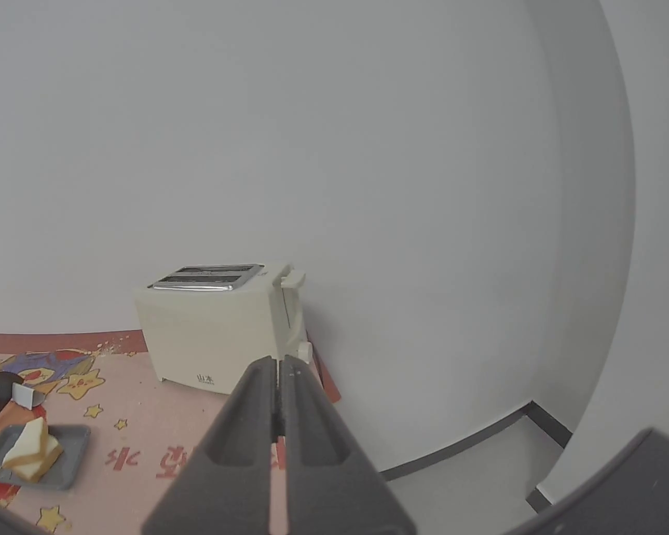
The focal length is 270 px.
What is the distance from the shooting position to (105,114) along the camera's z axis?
13.74 inches

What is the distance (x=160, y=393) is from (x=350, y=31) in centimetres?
76.4

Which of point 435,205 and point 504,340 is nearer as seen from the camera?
point 435,205

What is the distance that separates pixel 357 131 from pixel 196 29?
39.9 cm

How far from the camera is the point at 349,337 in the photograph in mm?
633

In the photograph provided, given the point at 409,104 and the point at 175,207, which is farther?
the point at 409,104

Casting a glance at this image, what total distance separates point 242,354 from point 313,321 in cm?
29.5

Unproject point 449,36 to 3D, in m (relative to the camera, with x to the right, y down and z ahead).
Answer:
(0.315, -0.542, 0.494)

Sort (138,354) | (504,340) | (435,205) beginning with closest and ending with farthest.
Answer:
1. (138,354)
2. (435,205)
3. (504,340)

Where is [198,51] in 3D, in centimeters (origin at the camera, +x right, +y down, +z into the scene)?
(-25.3, -42.1, 36.8)

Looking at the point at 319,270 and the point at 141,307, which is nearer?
the point at 141,307

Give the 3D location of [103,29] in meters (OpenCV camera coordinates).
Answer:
(-0.465, -0.489, 0.281)

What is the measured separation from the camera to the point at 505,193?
0.65 meters

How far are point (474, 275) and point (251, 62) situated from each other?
28.60 inches

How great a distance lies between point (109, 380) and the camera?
340mm

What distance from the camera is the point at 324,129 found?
1.593ft

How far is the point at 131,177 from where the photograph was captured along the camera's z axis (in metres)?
0.41

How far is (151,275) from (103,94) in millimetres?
402

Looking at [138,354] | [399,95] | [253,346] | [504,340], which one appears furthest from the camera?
[504,340]

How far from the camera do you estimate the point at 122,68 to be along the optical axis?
33.0cm

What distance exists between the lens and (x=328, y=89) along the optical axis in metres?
0.46

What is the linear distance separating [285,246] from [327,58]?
0.40 metres

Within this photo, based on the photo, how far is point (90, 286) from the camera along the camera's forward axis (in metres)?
0.44
